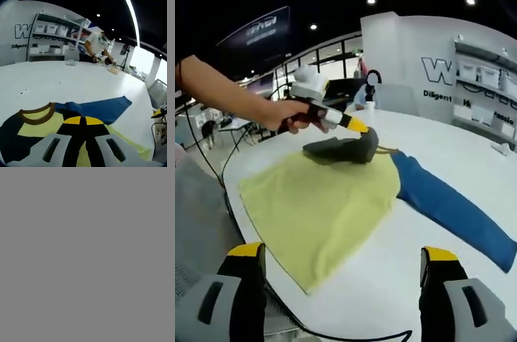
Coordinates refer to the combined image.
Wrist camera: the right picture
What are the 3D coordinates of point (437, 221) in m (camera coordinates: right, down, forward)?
(0.163, 0.089, 0.223)

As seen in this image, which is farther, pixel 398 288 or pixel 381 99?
pixel 381 99

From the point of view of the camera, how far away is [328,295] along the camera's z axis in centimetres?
13.7

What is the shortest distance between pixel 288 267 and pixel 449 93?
9.271ft

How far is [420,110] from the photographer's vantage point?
230.2cm

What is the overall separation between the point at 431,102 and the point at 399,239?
269.3 centimetres

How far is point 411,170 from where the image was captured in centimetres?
36.1

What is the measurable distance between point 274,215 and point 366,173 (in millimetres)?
229

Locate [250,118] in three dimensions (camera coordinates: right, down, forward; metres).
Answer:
(-0.210, -0.119, 0.270)

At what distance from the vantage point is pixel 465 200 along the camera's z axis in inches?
10.01

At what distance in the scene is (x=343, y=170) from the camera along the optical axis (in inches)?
14.76

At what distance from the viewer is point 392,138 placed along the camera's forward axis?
57.3 cm

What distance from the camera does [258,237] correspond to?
21.5cm

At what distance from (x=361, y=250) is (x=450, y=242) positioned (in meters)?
0.151

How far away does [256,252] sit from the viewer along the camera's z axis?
0.249 ft

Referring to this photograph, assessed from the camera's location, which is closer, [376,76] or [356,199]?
[356,199]

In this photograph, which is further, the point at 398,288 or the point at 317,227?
the point at 317,227
